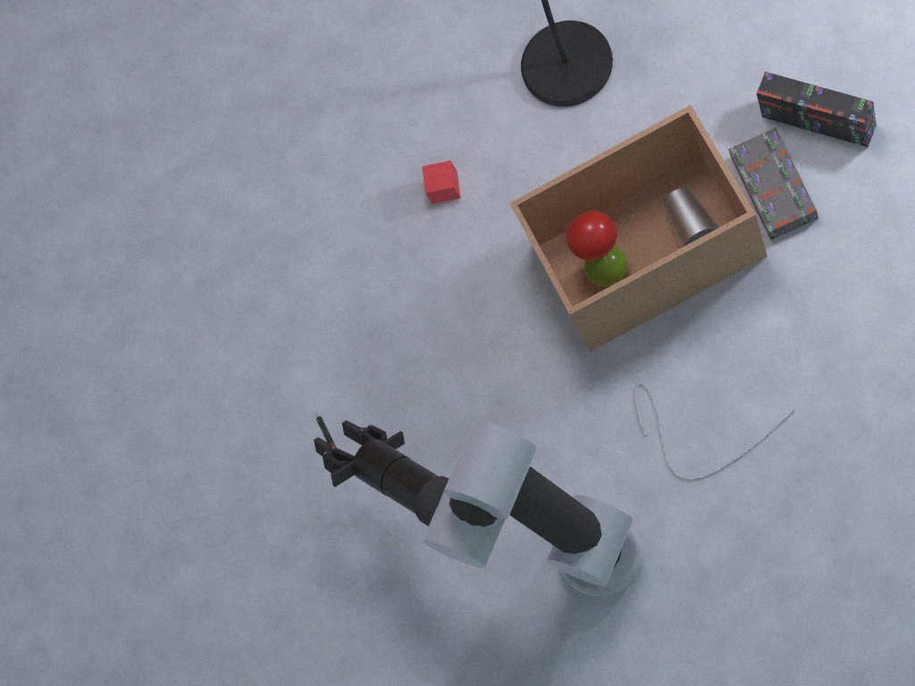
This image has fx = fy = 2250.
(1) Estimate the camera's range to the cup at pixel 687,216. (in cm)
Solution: approximately 333 cm
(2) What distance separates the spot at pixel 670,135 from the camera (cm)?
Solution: approximately 330 cm
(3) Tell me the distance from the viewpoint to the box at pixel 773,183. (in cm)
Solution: approximately 335 cm
